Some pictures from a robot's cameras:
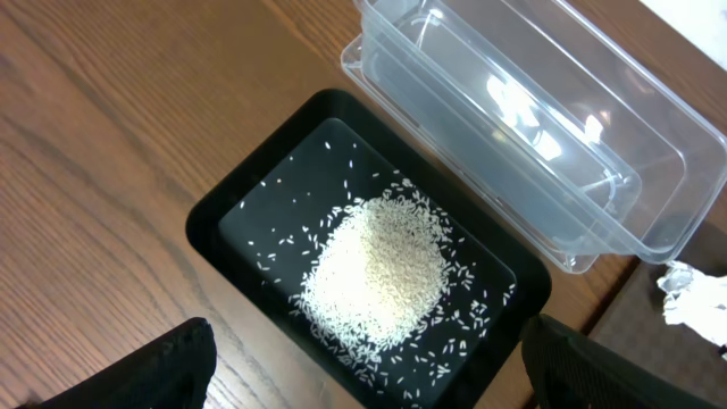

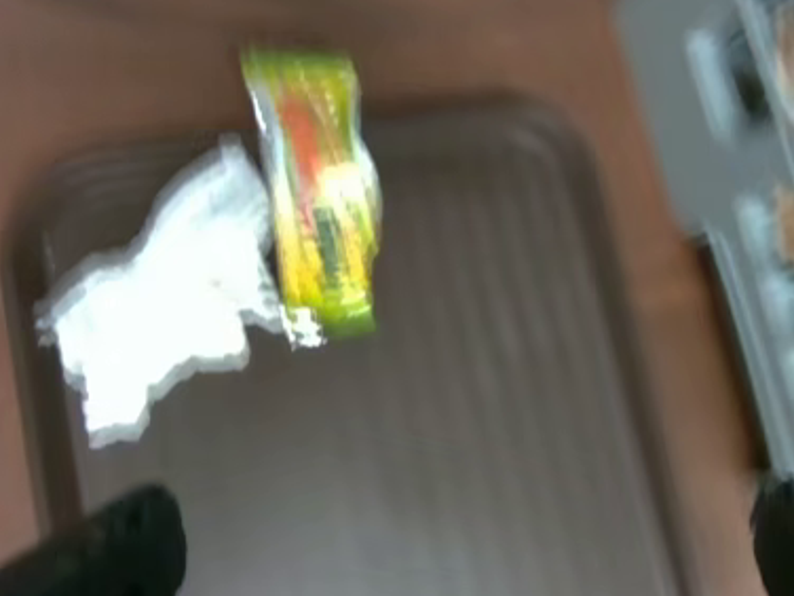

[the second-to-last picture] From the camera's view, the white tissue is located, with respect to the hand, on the right.
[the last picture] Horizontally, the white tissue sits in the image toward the left.
